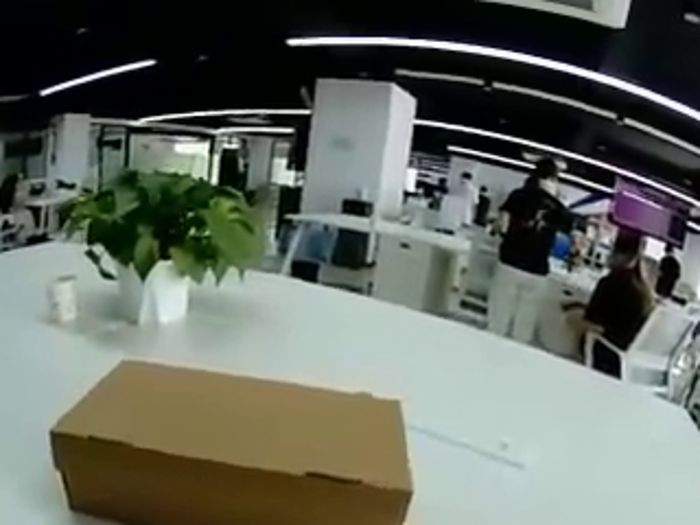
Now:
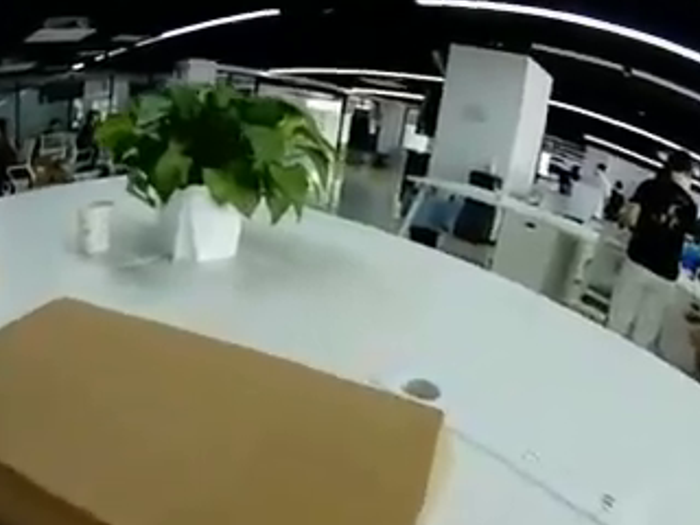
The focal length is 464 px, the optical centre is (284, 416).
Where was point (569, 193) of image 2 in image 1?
[439, 207]
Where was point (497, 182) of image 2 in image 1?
[369, 207]
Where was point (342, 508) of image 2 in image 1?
[371, 447]
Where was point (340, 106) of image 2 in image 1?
[207, 147]
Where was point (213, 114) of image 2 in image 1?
[170, 201]
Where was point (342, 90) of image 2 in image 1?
[209, 132]
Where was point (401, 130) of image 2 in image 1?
[269, 164]
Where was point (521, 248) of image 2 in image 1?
[399, 268]
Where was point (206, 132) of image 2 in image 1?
[165, 216]
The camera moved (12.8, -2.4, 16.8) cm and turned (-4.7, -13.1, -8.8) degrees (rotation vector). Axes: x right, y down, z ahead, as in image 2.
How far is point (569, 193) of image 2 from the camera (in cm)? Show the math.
In image 1: (439, 207)
Lens distortion: too large to triangulate
Depth ≈ 414.8 cm
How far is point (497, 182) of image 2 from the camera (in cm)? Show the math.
In image 1: (369, 207)
Lens distortion: too large to triangulate
Depth ≈ 437.4 cm
